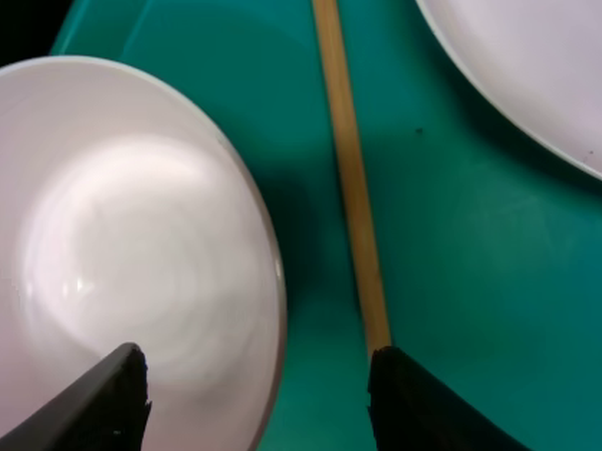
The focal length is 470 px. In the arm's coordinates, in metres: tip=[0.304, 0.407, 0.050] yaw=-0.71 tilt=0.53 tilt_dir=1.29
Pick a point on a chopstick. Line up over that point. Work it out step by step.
Chopstick: at (368, 277)
Going straight down, the gripper lands at: (260, 364)
Offset right in the picture: about 0.022 m
Offset up in the picture: about 0.014 m
Picture right, in the arm's axes = (cos(yaw), sin(yaw)) = (cos(-0.71), sin(-0.71)) = (0.758, -0.652)
Picture up, in the arm's axes = (-sin(yaw), cos(yaw)) = (0.652, 0.758)
Move = offset right * picture right + offset up * picture up = 0.022 * (0.758, -0.652) + 0.014 * (0.652, 0.758) = (0.026, -0.004) m
New position = tip + move = (0.304, 0.407) + (0.026, -0.004) = (0.330, 0.403) m
Length of the move = sqrt(0.026^2 + (-0.004)^2) = 0.026 m
Lined up to begin with (within 0.02 m)? 0.026 >= 0.02, so no
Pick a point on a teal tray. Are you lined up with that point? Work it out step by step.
Teal tray: at (553, 286)
Going straight down, the gripper lands at: (260, 364)
Offset right in the picture: about 0.071 m
Offset up in the picture: about 0.014 m
Picture right, in the arm's axes = (cos(yaw), sin(yaw)) = (cos(-0.71), sin(-0.71)) = (0.758, -0.652)
Picture up, in the arm's axes = (-sin(yaw), cos(yaw)) = (0.652, 0.758)
Move = offset right * picture right + offset up * picture up = 0.071 * (0.758, -0.652) + 0.014 * (0.652, 0.758) = (0.063, -0.036) m
New position = tip + move = (0.304, 0.407) + (0.063, -0.036) = (0.367, 0.371) m
Length of the move = sqrt(0.063^2 + (-0.036)^2) = 0.073 m
Lined up (within 0.02 m)? 0.073 >= 0.02, so no
